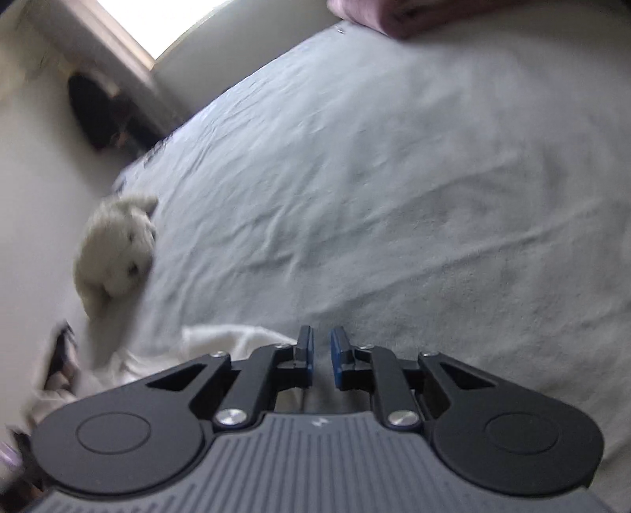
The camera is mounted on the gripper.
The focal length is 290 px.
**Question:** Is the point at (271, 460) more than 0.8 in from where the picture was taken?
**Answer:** Yes

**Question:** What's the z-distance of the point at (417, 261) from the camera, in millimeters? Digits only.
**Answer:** 163

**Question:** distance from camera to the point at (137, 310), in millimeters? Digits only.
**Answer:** 332

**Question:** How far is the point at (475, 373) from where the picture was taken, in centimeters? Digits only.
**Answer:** 7.2

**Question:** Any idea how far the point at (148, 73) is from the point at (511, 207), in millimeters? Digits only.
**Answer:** 2552

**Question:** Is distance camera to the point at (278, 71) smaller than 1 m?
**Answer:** Yes

